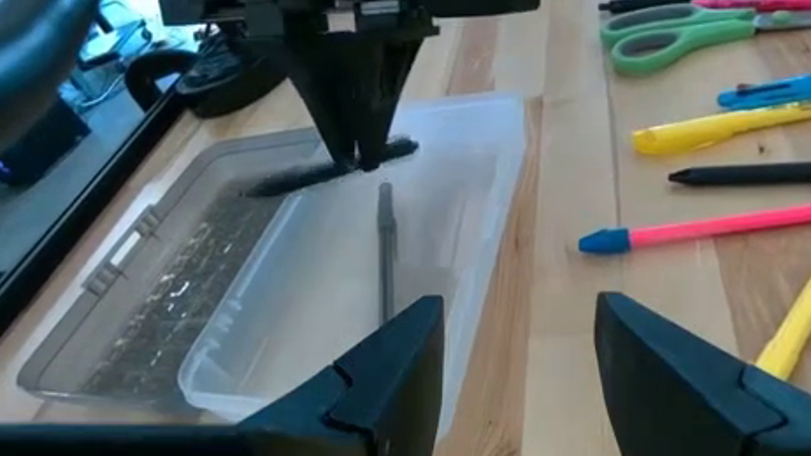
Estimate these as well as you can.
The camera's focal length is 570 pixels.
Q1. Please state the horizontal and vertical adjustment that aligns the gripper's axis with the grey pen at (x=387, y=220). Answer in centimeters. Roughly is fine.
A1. left: 6 and down: 6

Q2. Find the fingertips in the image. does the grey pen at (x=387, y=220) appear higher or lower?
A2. higher

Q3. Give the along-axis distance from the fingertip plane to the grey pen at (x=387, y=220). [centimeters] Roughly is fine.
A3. 23

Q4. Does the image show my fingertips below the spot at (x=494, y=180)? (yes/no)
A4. yes

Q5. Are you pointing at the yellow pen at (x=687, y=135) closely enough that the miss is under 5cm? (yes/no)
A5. no

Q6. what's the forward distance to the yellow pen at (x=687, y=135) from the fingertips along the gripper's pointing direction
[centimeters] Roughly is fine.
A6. 21

